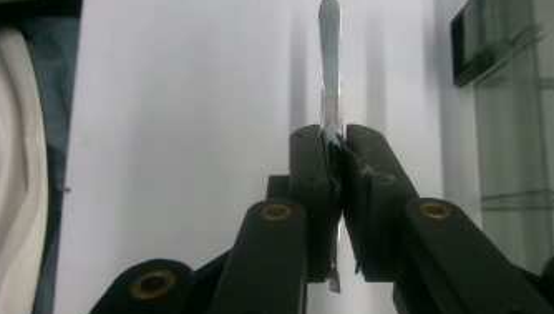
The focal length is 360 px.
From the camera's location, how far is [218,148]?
0.14 meters

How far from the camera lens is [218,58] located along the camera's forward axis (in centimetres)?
15.0

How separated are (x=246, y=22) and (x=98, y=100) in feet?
0.22

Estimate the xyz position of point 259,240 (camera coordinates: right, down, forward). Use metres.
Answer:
(-0.003, 0.016, 0.068)

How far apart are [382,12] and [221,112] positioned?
7.8cm

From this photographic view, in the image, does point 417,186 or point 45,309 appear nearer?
point 417,186

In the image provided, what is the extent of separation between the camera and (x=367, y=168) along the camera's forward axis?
0.280 ft

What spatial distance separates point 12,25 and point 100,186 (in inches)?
10.79

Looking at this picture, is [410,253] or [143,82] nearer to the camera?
[410,253]

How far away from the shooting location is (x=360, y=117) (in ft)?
0.46

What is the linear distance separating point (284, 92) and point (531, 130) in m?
0.09

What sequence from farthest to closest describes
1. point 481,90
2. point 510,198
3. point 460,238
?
point 481,90
point 510,198
point 460,238

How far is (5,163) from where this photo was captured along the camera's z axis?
10.40 inches

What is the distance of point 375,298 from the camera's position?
12.9 centimetres

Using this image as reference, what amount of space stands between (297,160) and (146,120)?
80 millimetres

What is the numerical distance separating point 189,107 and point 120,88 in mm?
30

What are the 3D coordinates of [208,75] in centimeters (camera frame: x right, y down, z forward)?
(-2.7, -3.3, 14.9)

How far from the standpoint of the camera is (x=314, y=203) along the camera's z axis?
83mm

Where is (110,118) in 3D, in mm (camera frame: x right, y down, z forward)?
(-66, -15, 149)

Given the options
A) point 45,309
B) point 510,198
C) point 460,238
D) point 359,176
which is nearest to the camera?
point 460,238

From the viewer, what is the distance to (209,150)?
0.14 meters

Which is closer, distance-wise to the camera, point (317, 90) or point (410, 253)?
point (410, 253)

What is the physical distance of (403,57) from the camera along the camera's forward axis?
0.14m
